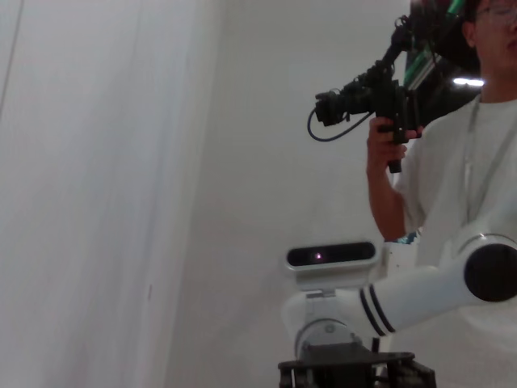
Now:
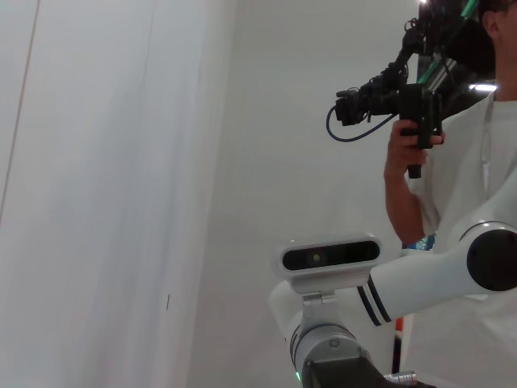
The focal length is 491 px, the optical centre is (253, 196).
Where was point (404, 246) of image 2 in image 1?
[386, 241]
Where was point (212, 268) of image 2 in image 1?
[192, 262]
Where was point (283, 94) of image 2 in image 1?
[267, 89]
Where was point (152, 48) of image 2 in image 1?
[135, 39]
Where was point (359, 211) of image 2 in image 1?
[339, 207]
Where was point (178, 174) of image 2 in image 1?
[160, 168]
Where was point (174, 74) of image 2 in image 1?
[157, 67]
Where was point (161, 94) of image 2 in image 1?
[144, 86]
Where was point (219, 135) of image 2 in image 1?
[201, 128]
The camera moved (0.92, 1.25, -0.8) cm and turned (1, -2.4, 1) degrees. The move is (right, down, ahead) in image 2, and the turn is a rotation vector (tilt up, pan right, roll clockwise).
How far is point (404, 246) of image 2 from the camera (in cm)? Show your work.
In image 1: (386, 241)
Lens distortion: small
Without the rotation = (386, 241) rotated by (-1, 2.4, -1) degrees = (409, 248)
Parallax in x = 409 - 404 = 5 px, too small to triangulate
Estimated depth ≈ 176.5 cm
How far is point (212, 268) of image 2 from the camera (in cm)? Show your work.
In image 1: (192, 262)
Lens distortion: small
Without the rotation = (192, 262) rotated by (-1, 2.4, -1) degrees = (214, 271)
Parallax in y = 271 - 268 = 3 px, too small to triangulate
Estimated depth ≈ 178.5 cm
